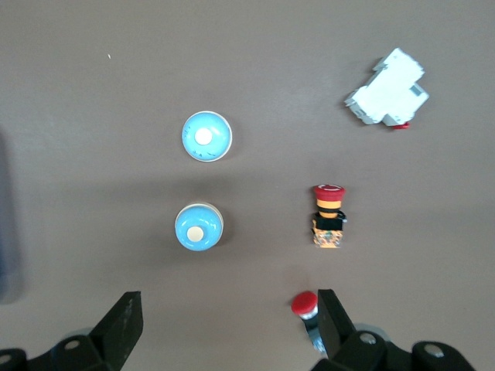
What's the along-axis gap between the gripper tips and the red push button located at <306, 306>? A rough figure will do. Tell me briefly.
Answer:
The red push button located at <306, 306>: 217mm.
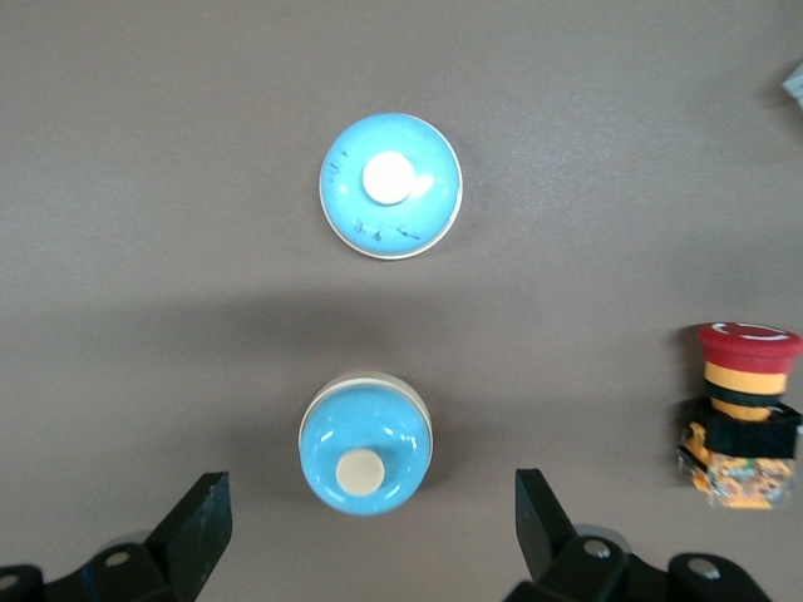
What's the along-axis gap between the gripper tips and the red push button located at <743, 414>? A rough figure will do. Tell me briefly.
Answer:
The red push button located at <743, 414>: 41mm.
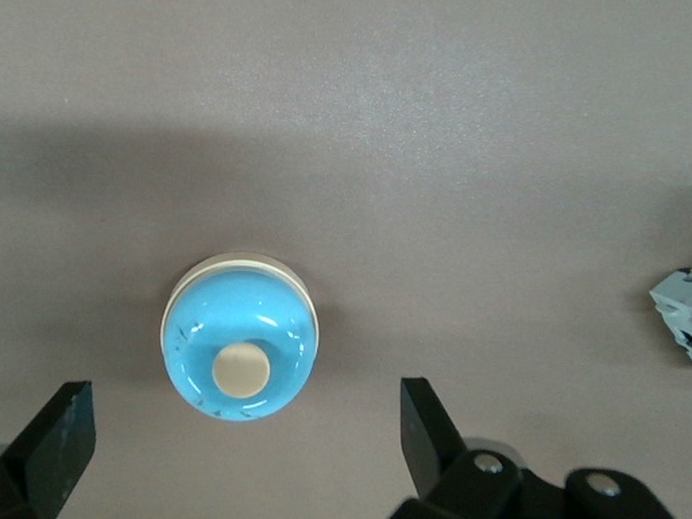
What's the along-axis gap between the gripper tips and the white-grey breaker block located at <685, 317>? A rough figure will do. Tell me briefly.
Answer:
The white-grey breaker block located at <685, 317>: 47mm.
